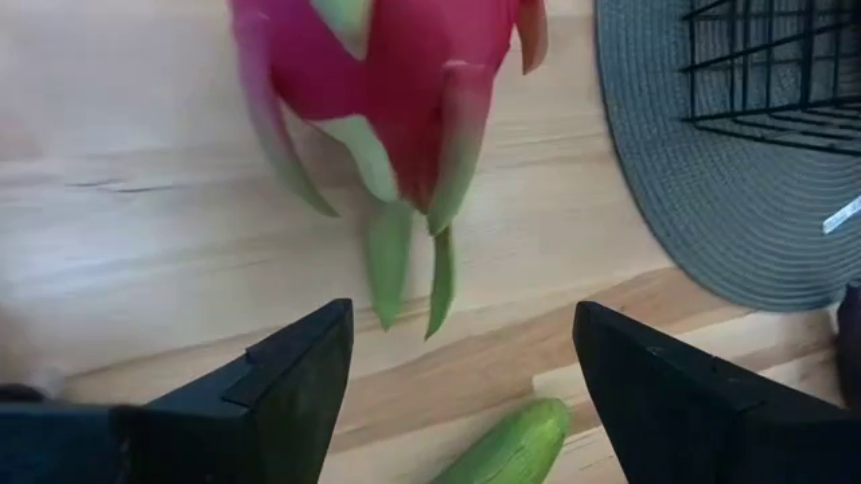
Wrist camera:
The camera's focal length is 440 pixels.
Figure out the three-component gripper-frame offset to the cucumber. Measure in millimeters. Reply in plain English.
The gripper-frame move from the fingertips to the cucumber is 27 mm right, 107 mm down and 61 mm forward.
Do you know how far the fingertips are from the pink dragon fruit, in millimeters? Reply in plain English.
Measured at the fingertips, my distance to the pink dragon fruit is 69 mm.
